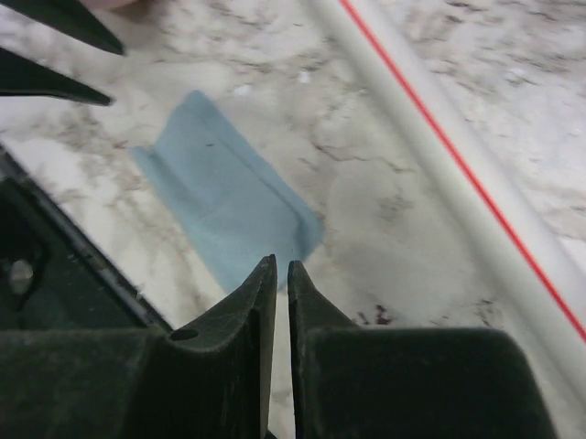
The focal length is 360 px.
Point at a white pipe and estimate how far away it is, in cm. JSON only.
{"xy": [542, 279], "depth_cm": 12.1}
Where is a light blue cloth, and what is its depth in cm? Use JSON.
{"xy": [241, 215], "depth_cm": 21.2}
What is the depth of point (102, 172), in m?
0.27
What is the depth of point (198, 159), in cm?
22.9
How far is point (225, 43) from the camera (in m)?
0.22
